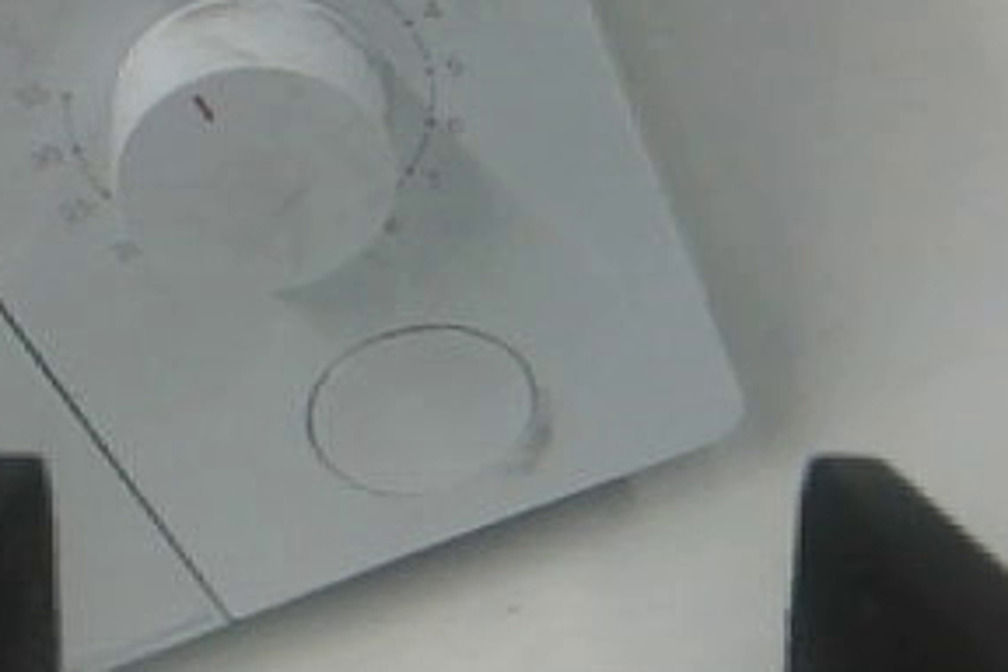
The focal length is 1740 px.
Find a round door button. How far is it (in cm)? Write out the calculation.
Location: (435, 407)
Endpoints: (312, 442), (534, 377)
Size in pixels = √((534 - 312)² + (442 - 377)²) = 231 px
Actual size ≈ 3.6 cm
Distance = focal length × actual size / size in pixels = 1740 × 3.6 / 231 = 27.1 cm
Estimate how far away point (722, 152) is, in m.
0.365
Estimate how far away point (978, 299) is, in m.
0.309
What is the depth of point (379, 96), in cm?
22.1
